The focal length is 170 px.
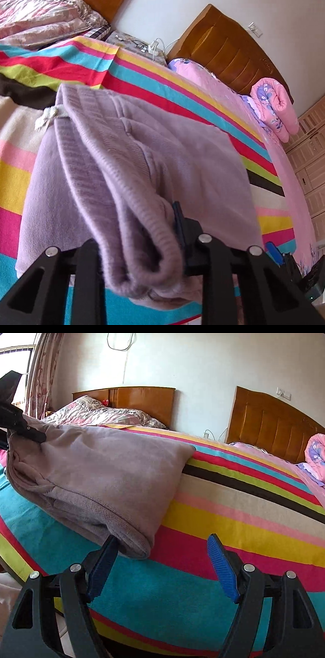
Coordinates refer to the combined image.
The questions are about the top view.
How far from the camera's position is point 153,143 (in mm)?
163

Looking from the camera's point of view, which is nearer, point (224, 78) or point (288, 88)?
point (224, 78)

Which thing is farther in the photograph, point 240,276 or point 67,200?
point 67,200

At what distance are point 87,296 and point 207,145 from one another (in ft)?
0.754

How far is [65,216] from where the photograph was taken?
11.7 centimetres

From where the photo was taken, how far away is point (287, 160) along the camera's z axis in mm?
1558

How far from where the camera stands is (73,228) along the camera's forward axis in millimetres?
117

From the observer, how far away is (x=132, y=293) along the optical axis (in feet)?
0.204

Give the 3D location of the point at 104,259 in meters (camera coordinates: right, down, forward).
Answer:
(-0.027, 0.046, 0.068)

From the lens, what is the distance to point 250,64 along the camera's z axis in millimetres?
1352

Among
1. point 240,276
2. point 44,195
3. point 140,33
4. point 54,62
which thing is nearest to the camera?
point 240,276

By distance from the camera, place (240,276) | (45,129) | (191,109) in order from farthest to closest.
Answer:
(191,109) > (45,129) > (240,276)

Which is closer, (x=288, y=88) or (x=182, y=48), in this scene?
(x=182, y=48)

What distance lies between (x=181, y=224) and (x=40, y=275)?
8.1 centimetres

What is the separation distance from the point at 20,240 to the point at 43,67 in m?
0.276

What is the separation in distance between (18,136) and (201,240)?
20.8 cm

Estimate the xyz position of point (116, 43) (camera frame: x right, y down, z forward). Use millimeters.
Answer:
(-307, -828, 931)

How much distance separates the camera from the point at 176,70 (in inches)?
45.53

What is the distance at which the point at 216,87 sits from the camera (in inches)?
45.68

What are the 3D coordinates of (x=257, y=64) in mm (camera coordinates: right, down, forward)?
(1009, -1031, 1361)

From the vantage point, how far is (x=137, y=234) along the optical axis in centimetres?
8.3

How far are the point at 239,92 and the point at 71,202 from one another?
1921 millimetres

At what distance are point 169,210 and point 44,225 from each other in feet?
0.329
